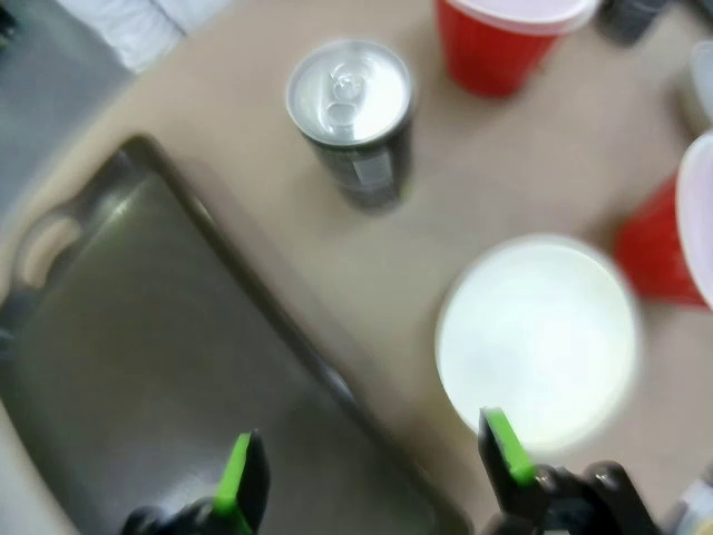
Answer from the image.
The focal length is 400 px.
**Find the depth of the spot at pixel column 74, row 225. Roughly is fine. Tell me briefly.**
The depth is 10 inches.

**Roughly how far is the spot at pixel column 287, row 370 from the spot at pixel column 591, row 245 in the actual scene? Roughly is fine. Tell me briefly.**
Approximately 9 inches.

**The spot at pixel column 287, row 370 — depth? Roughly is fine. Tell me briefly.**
10 inches or so.

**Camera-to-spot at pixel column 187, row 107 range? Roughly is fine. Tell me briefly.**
Its depth is about 11 inches.

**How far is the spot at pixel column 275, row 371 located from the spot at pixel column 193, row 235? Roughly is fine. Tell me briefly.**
Best guess: 4 inches.

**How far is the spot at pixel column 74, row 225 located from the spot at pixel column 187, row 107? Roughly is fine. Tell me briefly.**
Straight line: 5 inches.

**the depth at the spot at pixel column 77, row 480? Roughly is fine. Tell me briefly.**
Roughly 9 inches from the viewpoint.

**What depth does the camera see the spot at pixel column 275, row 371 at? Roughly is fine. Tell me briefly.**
10 inches, roughly.

